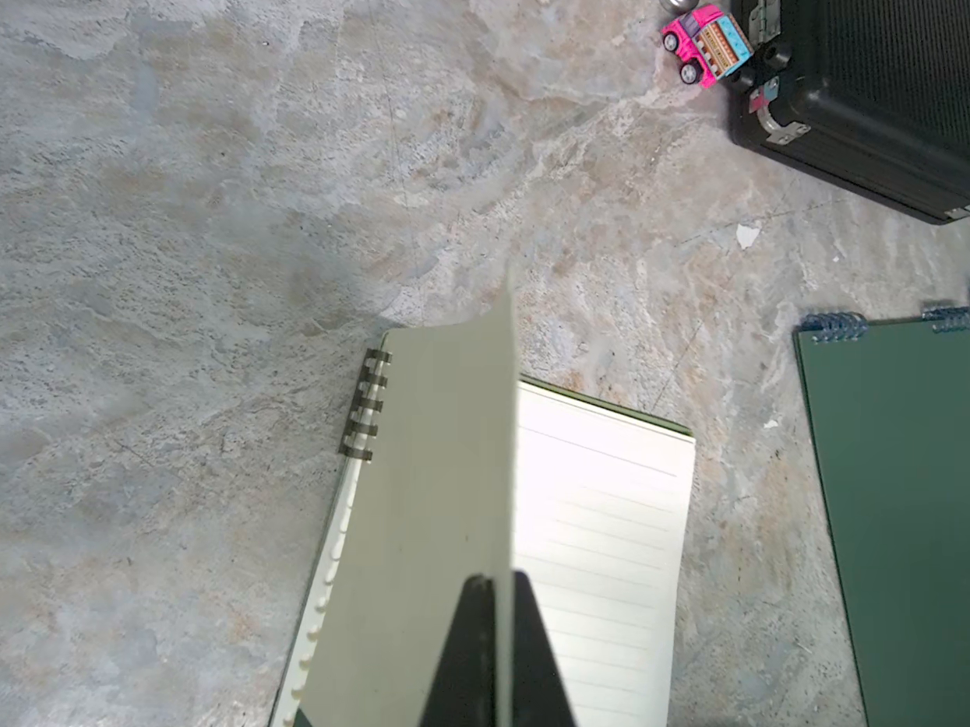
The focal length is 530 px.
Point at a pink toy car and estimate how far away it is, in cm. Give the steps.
Position in the image: (705, 37)
Edges: (688, 13), (723, 77)
Size in the image = sqrt((723 - 688)^2 + (77 - 13)^2) = 73 px
Actual size ≈ 4.3 cm
Depth = focal length * actual size / size in the image = 530 * 4.3 / 73 = 31.2 cm
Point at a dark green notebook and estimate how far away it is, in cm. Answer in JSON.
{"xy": [892, 381], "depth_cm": 35.9}
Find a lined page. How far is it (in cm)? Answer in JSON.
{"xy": [601, 468], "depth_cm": 27.4}
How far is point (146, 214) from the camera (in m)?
0.224
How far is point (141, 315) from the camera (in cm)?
21.6
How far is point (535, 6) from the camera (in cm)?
31.7
